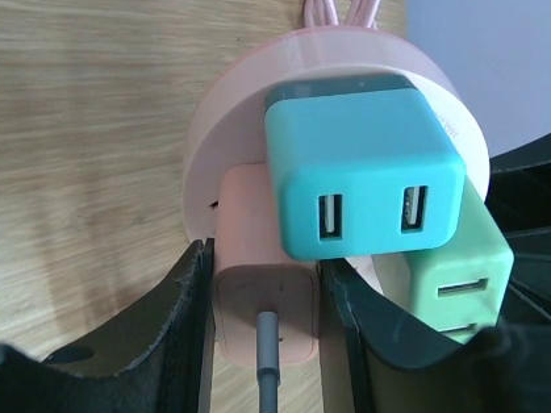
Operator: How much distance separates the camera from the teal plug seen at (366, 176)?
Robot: 4.1 in.
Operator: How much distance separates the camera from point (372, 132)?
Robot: 4.4 in.
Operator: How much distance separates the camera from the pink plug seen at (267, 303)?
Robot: 5.1 in.
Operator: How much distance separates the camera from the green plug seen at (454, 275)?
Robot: 4.8 in.
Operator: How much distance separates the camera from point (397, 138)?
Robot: 4.3 in.
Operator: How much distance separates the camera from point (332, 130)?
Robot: 4.5 in.
